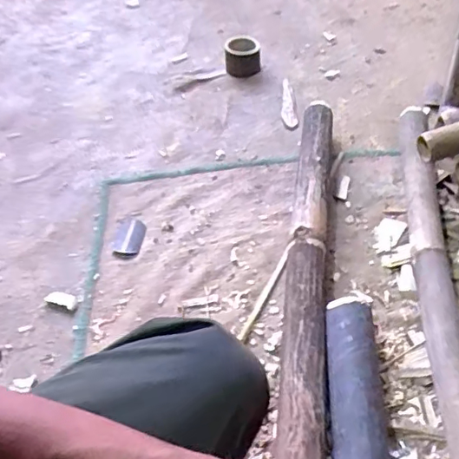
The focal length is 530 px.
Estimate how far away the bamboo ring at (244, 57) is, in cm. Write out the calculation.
Edge pixels: (241, 35), (241, 78)
Real span ≈ 9.3 cm
Apparent span = 78 - 35 = 43 px
Distance = focal length × real span / apparent span = 530 × 9.3 / 43 = 114.6 cm
